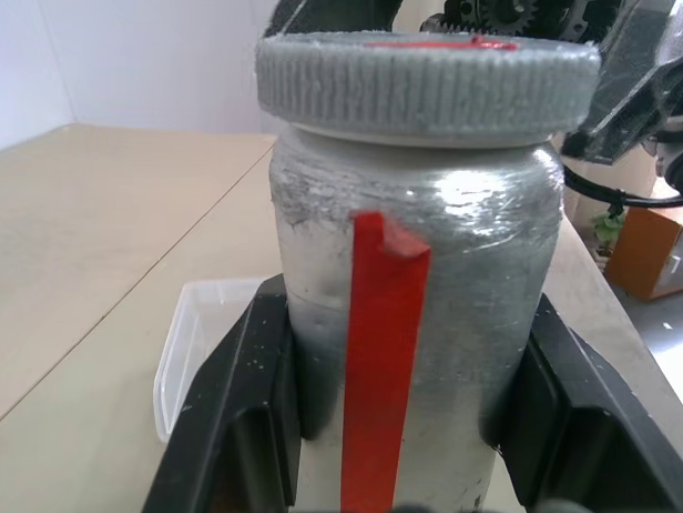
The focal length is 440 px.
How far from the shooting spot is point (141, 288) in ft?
1.191

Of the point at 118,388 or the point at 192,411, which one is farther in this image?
the point at 118,388

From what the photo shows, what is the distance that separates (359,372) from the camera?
61mm

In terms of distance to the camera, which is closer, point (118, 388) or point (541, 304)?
point (541, 304)

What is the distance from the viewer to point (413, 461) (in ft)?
0.235

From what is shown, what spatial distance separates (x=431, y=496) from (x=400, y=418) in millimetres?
24

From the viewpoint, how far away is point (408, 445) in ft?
0.229

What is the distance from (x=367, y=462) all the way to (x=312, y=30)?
0.082 m

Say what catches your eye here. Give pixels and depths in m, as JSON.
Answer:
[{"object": "jar", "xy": [407, 313], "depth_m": 0.057}]

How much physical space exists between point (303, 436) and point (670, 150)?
0.276 meters

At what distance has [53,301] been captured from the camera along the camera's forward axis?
349 mm

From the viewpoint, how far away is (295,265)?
0.212ft

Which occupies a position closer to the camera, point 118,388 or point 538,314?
point 538,314

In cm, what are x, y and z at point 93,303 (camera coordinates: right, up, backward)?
(-19.9, -3.8, -34.6)

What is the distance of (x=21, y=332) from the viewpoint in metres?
0.317

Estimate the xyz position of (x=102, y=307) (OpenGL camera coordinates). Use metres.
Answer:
(-0.189, -0.040, -0.342)

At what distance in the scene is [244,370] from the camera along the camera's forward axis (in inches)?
2.51
